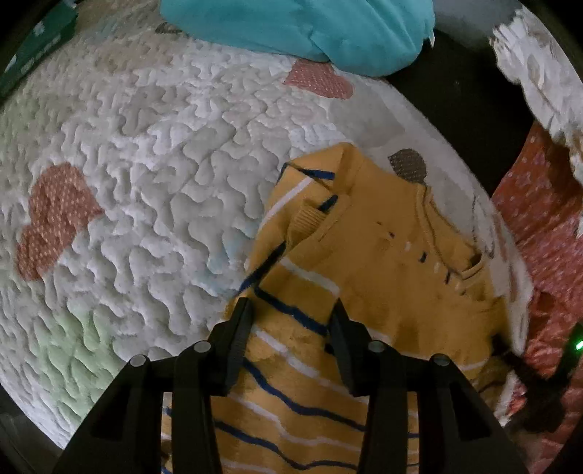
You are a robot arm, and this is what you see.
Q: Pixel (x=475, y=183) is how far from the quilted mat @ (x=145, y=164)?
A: Approximately 52.8 centimeters.
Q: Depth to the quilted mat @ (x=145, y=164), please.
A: Approximately 13.5 centimeters.
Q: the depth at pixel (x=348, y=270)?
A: Approximately 12.9 centimeters.
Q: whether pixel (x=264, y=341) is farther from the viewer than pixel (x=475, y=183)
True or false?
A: False.
